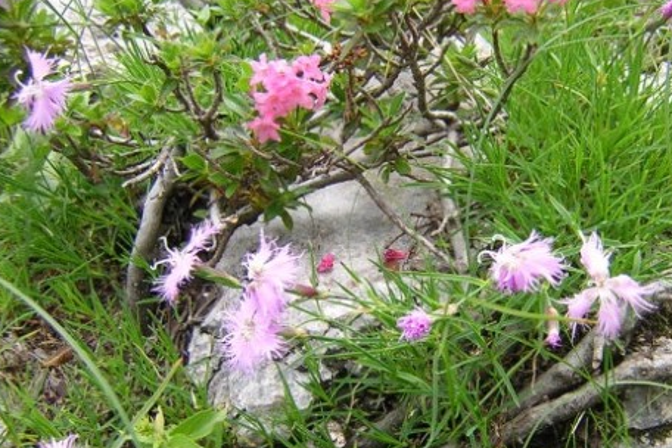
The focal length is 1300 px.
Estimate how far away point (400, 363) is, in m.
0.52
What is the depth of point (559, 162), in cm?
55.1
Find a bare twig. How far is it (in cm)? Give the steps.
Pixel: (149, 229)
Edge pixels: (128, 308), (173, 149)
Size in the image = √((173 - 128)² + (308 - 149)²) = 165 px
Actual size ≈ 7.6 cm
Distance from the camera = focal length · actual size / size in the image = 1300 · 7.6 / 165 = 59.9 cm
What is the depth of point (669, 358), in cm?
51.8
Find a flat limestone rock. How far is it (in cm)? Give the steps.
Pixel: (305, 316)
Edge pixels: (223, 407), (394, 177)
Size in the image = √((394 - 223)² + (407 - 177)²) = 287 px
Actual size ≈ 12.6 cm
Distance from the camera = focal length · actual size / size in the image = 1300 · 12.6 / 287 = 57.1 cm
